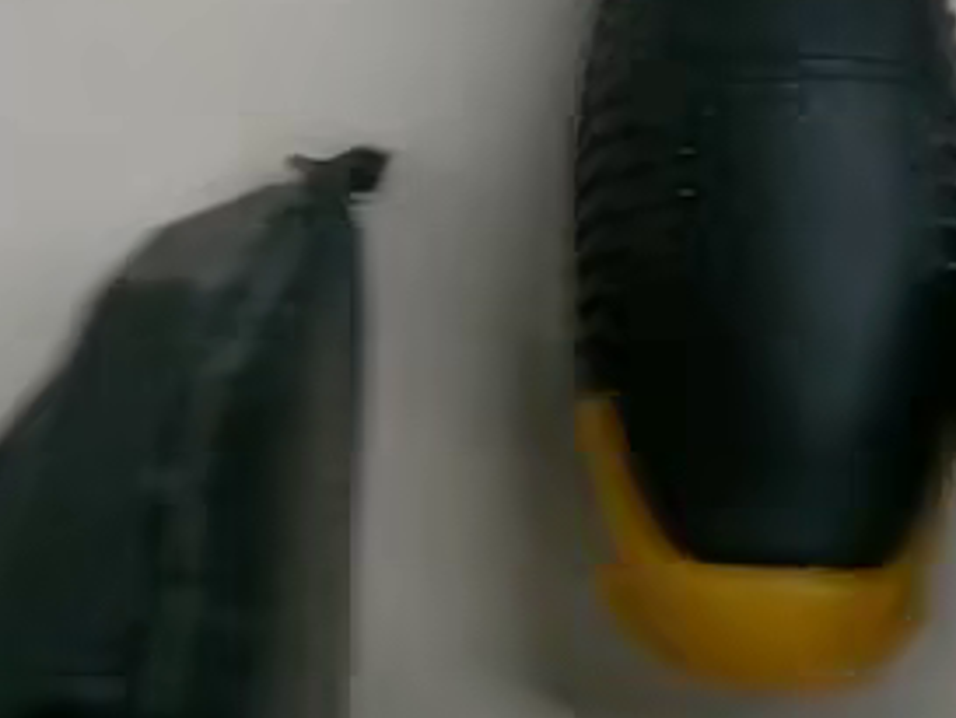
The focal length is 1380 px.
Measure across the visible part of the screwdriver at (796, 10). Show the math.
True size ≈ 2.5 cm
Opposite edges: (597, 10), (950, 10)
Apparent size = 950 − 597 = 353 px
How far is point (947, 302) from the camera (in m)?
0.087
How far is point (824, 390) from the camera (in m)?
0.082
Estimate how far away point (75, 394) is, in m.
0.067
